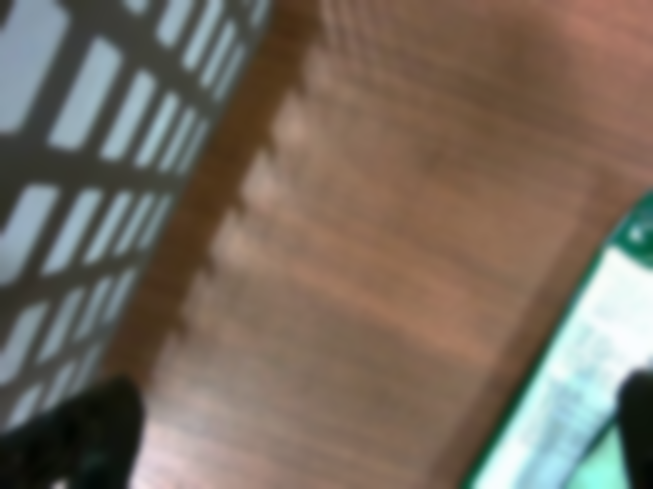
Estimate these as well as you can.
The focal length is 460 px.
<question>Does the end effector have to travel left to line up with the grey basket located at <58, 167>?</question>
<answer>yes</answer>
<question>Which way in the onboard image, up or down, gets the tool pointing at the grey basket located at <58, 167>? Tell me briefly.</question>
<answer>Shift up.</answer>
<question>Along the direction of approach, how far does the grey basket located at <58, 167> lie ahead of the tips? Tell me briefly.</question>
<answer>3.4 cm more.</answer>
